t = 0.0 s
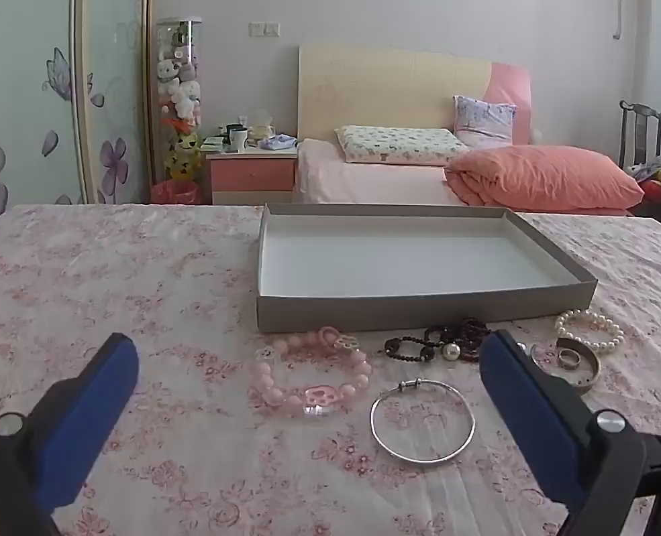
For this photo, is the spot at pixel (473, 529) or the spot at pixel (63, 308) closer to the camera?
the spot at pixel (473, 529)
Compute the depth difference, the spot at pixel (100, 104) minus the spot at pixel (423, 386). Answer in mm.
1193 mm
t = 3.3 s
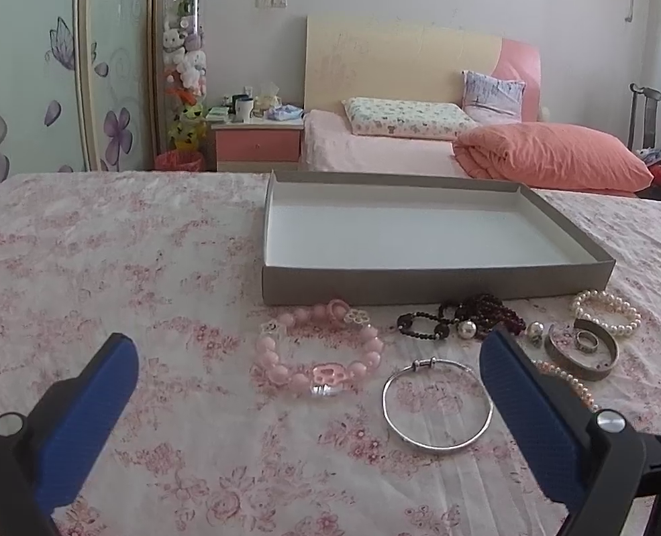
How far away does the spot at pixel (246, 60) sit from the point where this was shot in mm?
2056 mm
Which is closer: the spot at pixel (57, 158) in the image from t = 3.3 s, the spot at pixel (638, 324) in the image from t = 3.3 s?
the spot at pixel (638, 324) in the image from t = 3.3 s
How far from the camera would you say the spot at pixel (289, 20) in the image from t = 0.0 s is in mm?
1987 mm
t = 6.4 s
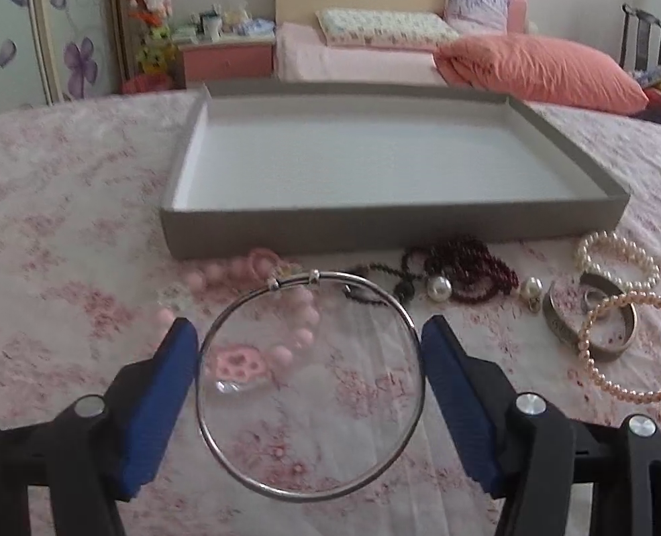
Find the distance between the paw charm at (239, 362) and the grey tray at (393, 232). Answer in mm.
112 mm
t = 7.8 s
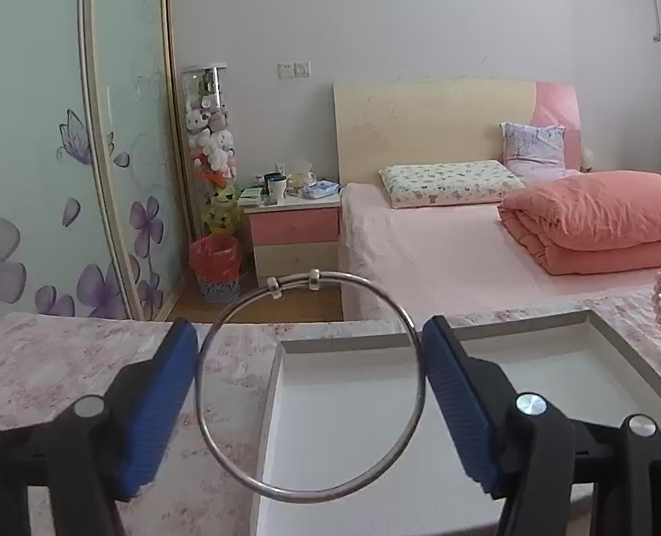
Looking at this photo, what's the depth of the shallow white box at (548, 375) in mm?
335 mm
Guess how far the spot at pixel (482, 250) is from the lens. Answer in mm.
1350 mm
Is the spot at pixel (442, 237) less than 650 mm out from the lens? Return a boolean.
false
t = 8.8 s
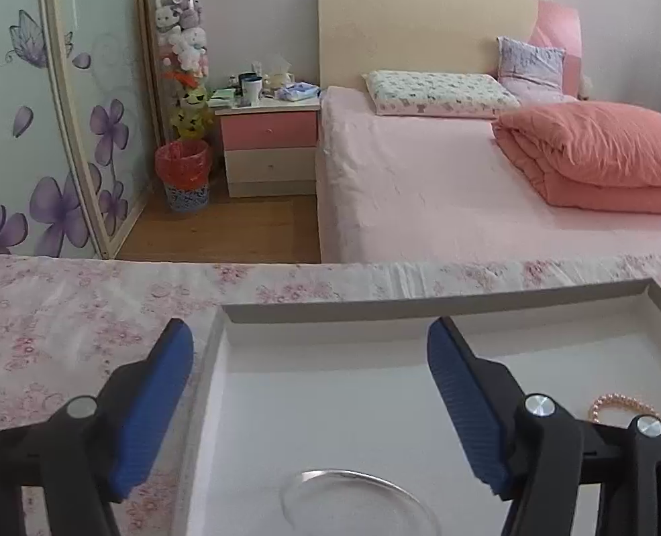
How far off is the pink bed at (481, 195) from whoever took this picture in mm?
1070 mm
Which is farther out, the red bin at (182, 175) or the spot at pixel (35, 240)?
the red bin at (182, 175)
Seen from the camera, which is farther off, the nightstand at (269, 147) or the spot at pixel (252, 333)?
the nightstand at (269, 147)
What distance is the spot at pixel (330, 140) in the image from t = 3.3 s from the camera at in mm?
1753 mm
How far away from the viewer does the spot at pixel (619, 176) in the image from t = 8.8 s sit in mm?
907 mm
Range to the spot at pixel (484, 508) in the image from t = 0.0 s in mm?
188 mm
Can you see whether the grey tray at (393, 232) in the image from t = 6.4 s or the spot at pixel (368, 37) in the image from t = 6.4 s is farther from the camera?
the spot at pixel (368, 37) in the image from t = 6.4 s
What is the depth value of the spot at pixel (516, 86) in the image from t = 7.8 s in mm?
1987 mm
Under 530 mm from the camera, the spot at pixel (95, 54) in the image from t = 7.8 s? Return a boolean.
false
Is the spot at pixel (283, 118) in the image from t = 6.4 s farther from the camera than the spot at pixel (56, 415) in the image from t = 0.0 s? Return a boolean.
true
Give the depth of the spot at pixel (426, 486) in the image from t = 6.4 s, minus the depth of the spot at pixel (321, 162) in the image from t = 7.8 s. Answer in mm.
-2062 mm
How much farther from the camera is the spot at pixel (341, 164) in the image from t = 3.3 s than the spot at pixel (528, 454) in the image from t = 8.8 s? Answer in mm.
1437 mm
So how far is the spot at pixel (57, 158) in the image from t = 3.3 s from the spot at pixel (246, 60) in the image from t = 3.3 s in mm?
1281 mm
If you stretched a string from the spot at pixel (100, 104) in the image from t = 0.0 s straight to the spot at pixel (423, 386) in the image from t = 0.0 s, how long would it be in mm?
1770 mm
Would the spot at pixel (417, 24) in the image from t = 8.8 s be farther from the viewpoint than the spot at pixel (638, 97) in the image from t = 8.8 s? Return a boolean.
false
